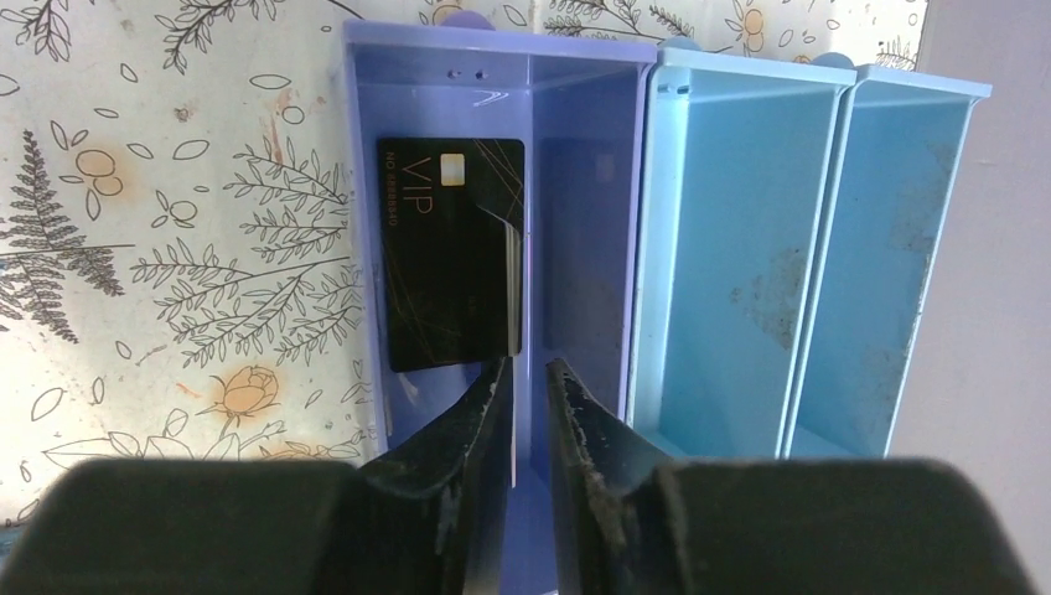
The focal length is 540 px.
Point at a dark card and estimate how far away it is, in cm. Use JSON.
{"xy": [450, 179], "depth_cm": 19.1}
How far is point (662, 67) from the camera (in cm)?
13.6
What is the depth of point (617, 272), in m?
0.156
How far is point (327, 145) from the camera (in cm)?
17.7
